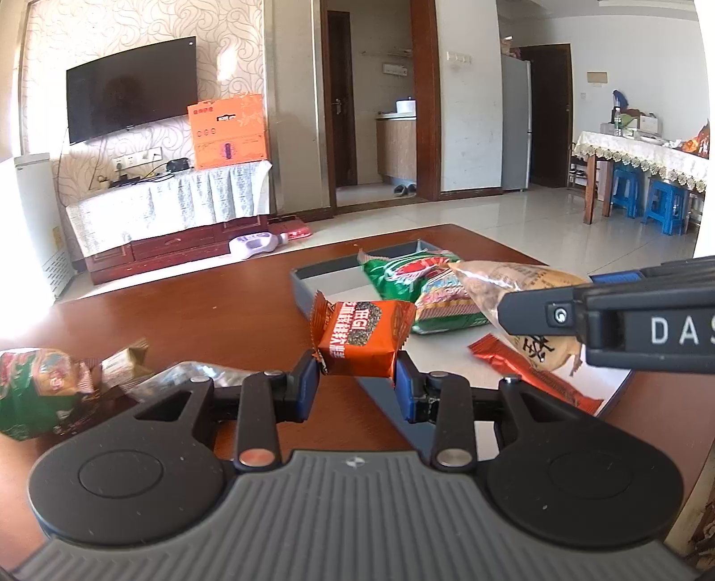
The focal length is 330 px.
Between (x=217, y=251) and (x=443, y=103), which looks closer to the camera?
(x=217, y=251)

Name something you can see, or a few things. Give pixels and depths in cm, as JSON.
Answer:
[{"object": "orange snack pack", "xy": [362, 340], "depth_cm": 14.5}]

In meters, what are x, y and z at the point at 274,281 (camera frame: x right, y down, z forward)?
(-0.106, 0.002, 0.420)

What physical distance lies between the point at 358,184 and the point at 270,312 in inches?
137.04

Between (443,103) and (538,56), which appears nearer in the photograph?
(443,103)

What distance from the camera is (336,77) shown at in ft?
10.183

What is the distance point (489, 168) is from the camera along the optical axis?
286.5cm

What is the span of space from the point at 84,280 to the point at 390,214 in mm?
2174

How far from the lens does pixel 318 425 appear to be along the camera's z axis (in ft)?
0.698

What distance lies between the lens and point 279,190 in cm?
216.6

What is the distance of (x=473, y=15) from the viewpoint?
215.2 cm

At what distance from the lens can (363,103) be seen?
3.322 metres

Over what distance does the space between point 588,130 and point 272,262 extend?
4.444m

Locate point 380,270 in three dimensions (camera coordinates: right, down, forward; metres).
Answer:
(0.022, -0.009, 0.311)

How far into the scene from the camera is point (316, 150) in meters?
2.164

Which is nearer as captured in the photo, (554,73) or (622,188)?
(622,188)

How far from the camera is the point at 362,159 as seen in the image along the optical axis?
3579 millimetres

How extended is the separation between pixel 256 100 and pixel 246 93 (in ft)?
1.637
